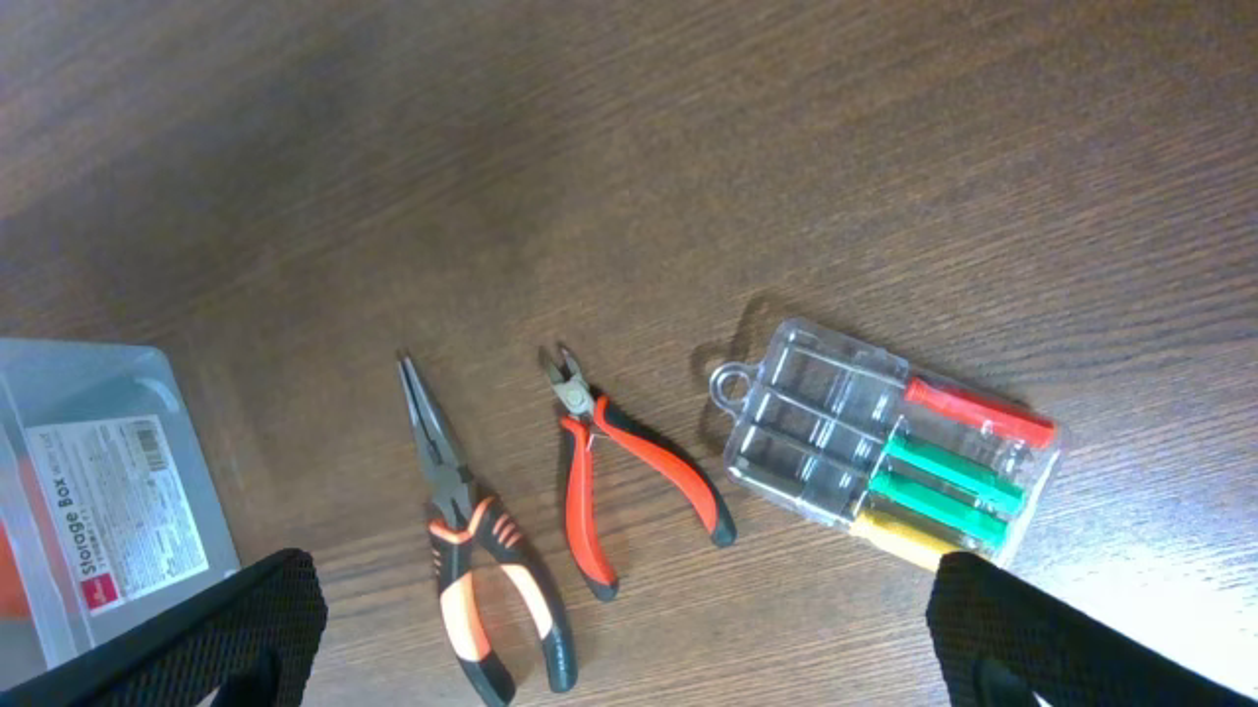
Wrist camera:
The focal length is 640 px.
Is the claim 'the white label at pixel (128, 537) is not on the right side of the photo' correct?

yes

Facing the camera, which way do I nudge the pliers at pixel (474, 523) so it gets nearer the white label at pixel (128, 537), my right or left?

right

Stitching this image onto the right end of a panorama, would the container at pixel (901, 458) sit nearer the stitch line than the far edge?

no

In a list sorted by decreasing x-coordinate, would an object exactly at the image centre come after or before the container at pixel (901, 458)?

after

